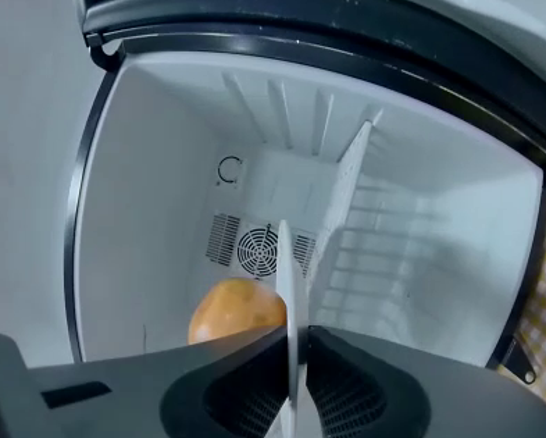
What distance separates the bun @ (236, 309) from the camera in metres? Just the number.
=> 0.113
Now determine: pixel (136, 217) or pixel (441, 367), which is farther from the camera?
=> pixel (136, 217)
Estimate the camera's range to pixel (411, 306). Report lengths in metres. Just the number.
=> 0.270
I want to know how far the bun @ (236, 309) is from pixel (441, 367). Report lengths in metres. Just the number.
=> 0.102
